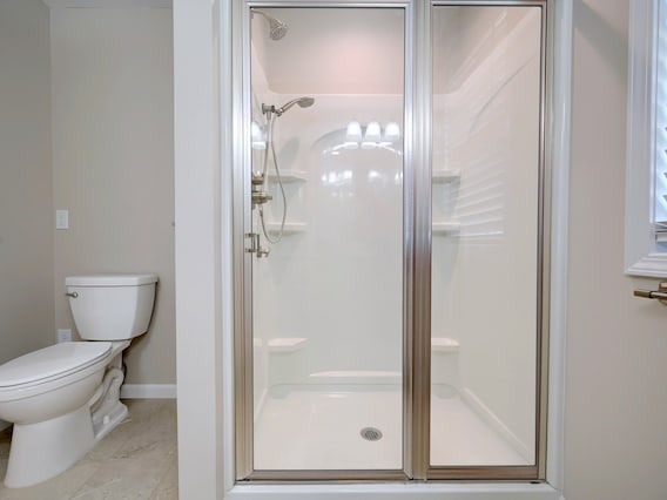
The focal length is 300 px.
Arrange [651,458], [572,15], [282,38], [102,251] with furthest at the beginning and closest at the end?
[102,251], [282,38], [572,15], [651,458]

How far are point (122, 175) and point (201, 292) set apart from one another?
1331 millimetres

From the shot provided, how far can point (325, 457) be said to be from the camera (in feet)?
4.01

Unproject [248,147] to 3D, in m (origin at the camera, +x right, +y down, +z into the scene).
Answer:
(-0.32, -0.38, 1.10)

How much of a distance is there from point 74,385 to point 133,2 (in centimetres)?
208

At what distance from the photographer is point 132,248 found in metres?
1.80

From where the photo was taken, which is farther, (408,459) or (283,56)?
(283,56)

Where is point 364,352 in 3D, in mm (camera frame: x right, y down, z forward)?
(184, 629, 1853)

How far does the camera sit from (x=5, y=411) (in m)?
1.07

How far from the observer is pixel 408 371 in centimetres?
117

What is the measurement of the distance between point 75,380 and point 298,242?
4.02ft

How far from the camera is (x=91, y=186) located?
1.77 meters

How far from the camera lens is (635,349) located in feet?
2.73

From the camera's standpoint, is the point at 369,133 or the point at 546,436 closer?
the point at 546,436

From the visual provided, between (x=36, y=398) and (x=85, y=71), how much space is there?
1806 millimetres

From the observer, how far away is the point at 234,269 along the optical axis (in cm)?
108

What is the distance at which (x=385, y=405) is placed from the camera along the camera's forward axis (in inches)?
61.5

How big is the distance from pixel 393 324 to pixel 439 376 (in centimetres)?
34

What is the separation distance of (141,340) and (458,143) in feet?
6.93

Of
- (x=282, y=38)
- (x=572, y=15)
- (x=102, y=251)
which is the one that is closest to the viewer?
(x=572, y=15)

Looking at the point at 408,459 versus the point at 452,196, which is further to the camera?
the point at 452,196

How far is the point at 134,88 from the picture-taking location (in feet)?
5.79

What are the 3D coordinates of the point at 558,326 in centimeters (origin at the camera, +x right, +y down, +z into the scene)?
(79, 27, 111)
